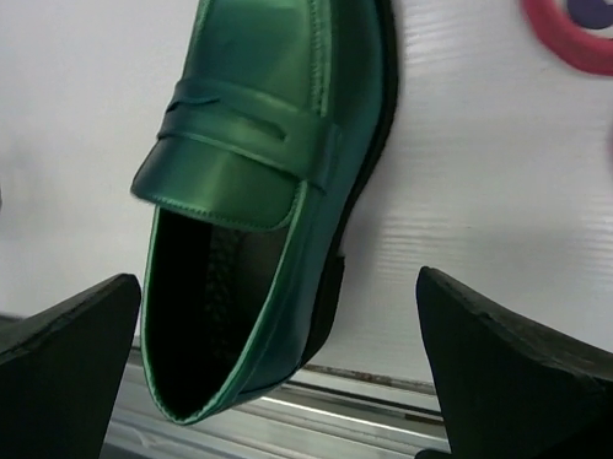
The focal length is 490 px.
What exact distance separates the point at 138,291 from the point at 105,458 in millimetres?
409

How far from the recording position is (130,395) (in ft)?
1.392

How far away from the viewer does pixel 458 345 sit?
112 mm

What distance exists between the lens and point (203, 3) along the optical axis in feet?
0.779

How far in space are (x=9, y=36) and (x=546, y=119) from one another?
0.401 metres

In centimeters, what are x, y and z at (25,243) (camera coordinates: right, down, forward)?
(-26.2, 1.3, 44.3)

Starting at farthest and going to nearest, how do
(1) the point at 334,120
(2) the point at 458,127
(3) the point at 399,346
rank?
(3) the point at 399,346 → (2) the point at 458,127 → (1) the point at 334,120

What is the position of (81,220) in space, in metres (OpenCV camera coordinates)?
(-0.186, -0.008, 0.396)

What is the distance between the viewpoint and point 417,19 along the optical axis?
241mm

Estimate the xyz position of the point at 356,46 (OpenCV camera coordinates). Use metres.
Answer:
(0.023, -0.086, 0.224)

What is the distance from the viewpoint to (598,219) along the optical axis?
228 millimetres

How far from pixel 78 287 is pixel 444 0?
1.199ft

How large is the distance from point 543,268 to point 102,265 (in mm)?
327

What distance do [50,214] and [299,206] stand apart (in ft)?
0.958

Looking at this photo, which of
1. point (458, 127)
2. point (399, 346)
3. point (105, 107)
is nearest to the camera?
point (458, 127)

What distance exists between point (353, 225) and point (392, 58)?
0.313ft

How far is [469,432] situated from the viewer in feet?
0.352

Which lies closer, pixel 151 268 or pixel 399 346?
pixel 151 268

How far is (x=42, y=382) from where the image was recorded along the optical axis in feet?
0.298

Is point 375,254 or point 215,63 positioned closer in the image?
point 215,63

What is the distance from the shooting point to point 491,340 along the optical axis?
9.4cm

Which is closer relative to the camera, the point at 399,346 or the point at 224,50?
the point at 224,50

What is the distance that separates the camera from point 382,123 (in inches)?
9.90
